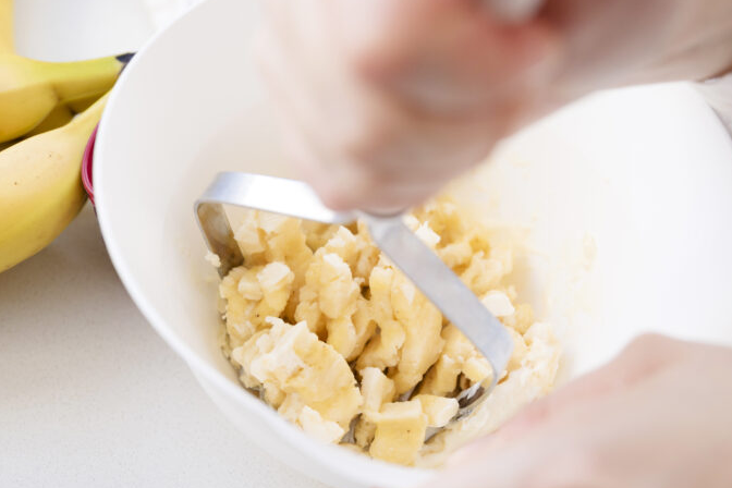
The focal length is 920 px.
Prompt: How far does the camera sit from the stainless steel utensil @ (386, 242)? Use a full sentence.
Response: Seen from the camera, the stainless steel utensil @ (386, 242) lies at a depth of 11.2 inches.

